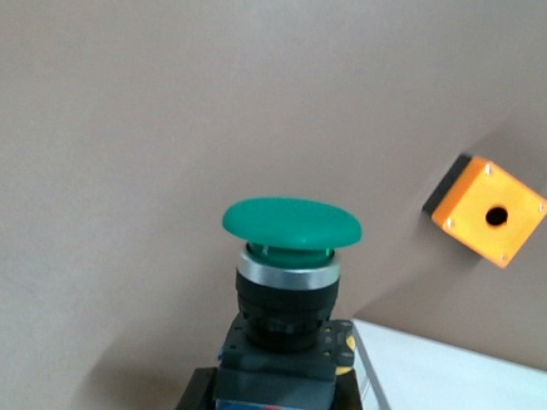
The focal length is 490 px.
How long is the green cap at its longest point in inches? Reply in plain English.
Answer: That's around 1.5in.
